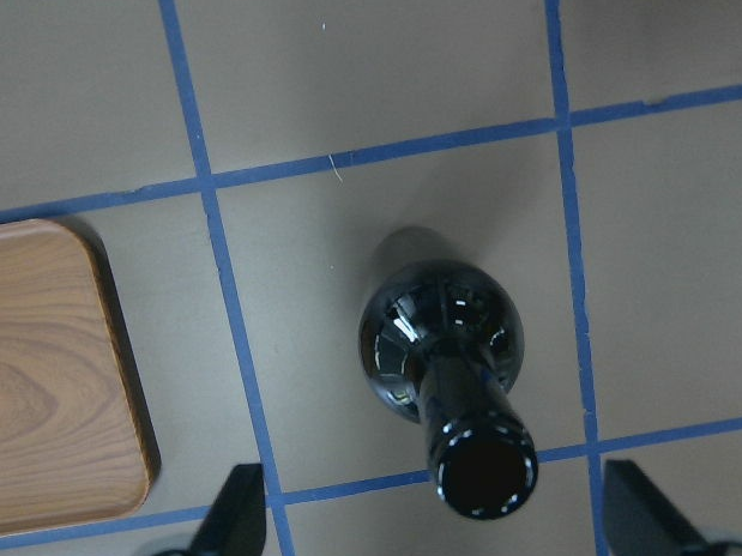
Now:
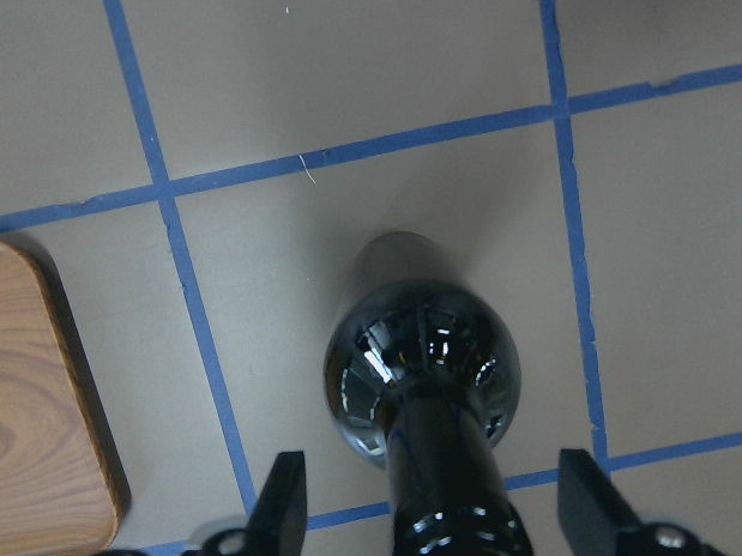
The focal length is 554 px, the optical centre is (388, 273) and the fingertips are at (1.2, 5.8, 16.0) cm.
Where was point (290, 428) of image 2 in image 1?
[309, 403]
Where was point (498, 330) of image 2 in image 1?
[507, 305]
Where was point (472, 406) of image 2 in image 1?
[485, 359]
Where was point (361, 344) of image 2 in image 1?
[390, 313]
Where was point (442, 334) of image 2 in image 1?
[460, 305]
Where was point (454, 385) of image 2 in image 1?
[471, 341]
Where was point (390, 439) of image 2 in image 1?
[421, 382]
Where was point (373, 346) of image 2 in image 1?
[401, 315]
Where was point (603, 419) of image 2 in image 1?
[595, 405]
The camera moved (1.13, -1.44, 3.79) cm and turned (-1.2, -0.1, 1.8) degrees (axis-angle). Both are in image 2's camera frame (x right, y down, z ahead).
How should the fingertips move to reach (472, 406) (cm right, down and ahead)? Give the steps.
Match in image 1: (485, 359)
Lens distortion: small
Corrected for the turn = (485, 359) rotated by (1.2, 0.1, -1.8) degrees = (488, 344)
Parallax in y = 344 - 406 = -62 px
Pixels from centre = 344 - 273 = 71 px
Depth = (focal length · move down - pixels from centre · move ahead) / parallax = (554 · (-1.44) - 71 · 3.79) / (-62) = (-797.76 - 269.09) / (-62) = -1066.85 / (-62) = 17.2 cm
Right of the camera = (x - centre x) · depth / focal length = (472 - 388) · 17.2 / 554 = 2.6 cm
Down from the camera = (y - centre y) · depth / focal length = (406 - 273) · 17.2 / 554 = 4.1 cm
Offset = (right, down, depth) - fingertips = (2.6, 4.1, 17.2) - (1.2, 5.8, 16.0) = (1.4, -1.7, 1.2) cm
Between the fingers? maybe
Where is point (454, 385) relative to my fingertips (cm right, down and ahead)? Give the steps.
Match in image 1: (471, 341)
Lens distortion: small
Corrected for the turn = (471, 341) rotated by (1.2, 0.1, -1.8) degrees = (474, 327)
Parallax in y = 327 - 385 = -58 px
Pixels from centre = 327 - 273 = 54 px
Depth = (focal length · move down - pixels from centre · move ahead) / parallax = (554 · (-1.44) - 54 · 3.79) / (-58) = (-797.76 - 204.66) / (-58) = -1002.42 / (-58) = 17.3 cm
Right of the camera = (x - centre x) · depth / focal length = (454 - 388) · 17.3 / 554 = 2.1 cm
Down from the camera = (y - centre y) · depth / focal length = (385 - 273) · 17.3 / 554 = 3.5 cm
Offset = (right, down, depth) - fingertips = (2.1, 3.5, 17.3) - (1.2, 5.8, 16.0) = (0.9, -2.3, 1.3) cm
Between the fingers? no
